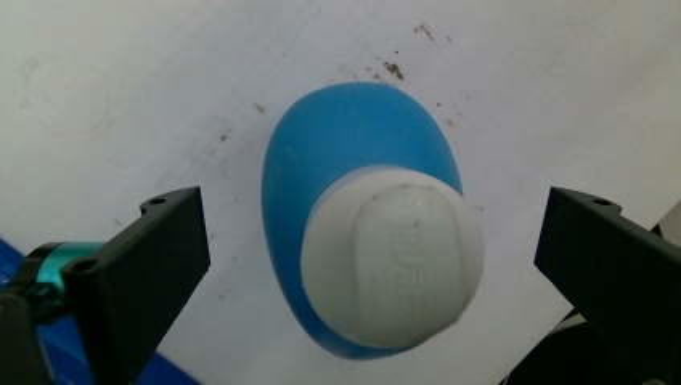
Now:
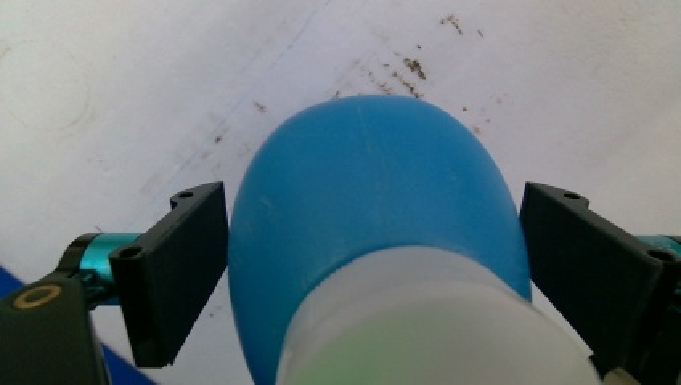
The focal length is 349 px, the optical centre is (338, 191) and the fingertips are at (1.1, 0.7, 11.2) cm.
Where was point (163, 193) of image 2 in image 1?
[175, 187]
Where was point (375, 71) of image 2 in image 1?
[359, 74]
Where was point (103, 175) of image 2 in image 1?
[122, 174]
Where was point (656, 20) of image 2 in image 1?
[596, 23]
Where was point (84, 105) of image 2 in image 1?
[104, 111]
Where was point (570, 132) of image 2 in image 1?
[532, 122]
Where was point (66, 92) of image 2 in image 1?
[88, 100]
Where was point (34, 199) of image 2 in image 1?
[59, 197]
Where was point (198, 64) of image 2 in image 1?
[204, 73]
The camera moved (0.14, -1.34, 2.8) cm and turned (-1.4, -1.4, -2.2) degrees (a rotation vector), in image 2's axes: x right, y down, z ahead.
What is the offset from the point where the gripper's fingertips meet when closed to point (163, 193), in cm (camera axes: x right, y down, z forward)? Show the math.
In image 1: (175, 187)
Lens distortion: small
Corrected for the turn = (175, 187) rotated by (1.4, 1.4, 2.2) degrees = (186, 173)
Parallax in x = 186 - 163 = 23 px
Pixels from centre = 186 - 338 = -152 px
Depth = (focal length × move right - pixels from centre × move ahead) / parallax = (349 × 0.14 - (-152) × 2.8) / 23 = (48.86 - (-425.6)) / 23 = 474.46 / 23 = 20.6 cm
Right of the camera = (x - centre x) × depth / focal length = (163 - 338) × 20.6 / 349 = -10.3 cm
Down from the camera = (y - centre y) × depth / focal length = (193 - 191) × 20.6 / 349 = 0.1 cm
From the fingertips = (right, down, depth) - fingertips = (-10.3, 0.1, 20.6) - (1.1, 0.7, 11.2) = (-11.4, -0.6, 9.4) cm
Between the fingers? no
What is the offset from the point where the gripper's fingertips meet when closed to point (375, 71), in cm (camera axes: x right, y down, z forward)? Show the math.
In image 1: (359, 74)
Lens distortion: small
Corrected for the turn = (359, 74) rotated by (1.4, 1.4, 2.2) degrees = (372, 65)
Parallax in y = 65 - 71 = -6 px, too small to triangulate
Estimated depth ≈ 20.4 cm
Right of the camera = (x - centre x) × depth / focal length = (375 - 338) × 20.4 / 349 = 2.2 cm
Down from the camera = (y - centre y) × depth / focal length = (71 - 191) × 20.4 / 349 = -7.0 cm
From the fingertips = (right, down, depth) - fingertips = (2.2, -7.0, 20.4) - (1.1, 0.7, 11.2) = (1.1, -7.7, 9.2) cm
Between the fingers? no
